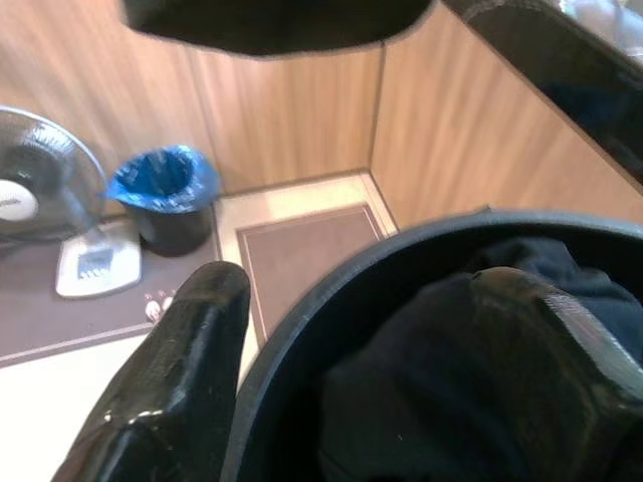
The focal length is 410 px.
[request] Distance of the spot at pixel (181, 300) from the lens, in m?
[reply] 0.079 meters
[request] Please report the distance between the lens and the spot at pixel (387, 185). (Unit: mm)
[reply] 1279 millimeters
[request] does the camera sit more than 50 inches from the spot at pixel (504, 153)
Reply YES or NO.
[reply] NO
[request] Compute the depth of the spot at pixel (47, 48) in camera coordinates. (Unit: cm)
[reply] 89.1 centimeters
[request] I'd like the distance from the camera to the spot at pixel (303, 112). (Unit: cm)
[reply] 118.0 centimeters
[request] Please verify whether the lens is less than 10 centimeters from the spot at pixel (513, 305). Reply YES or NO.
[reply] YES
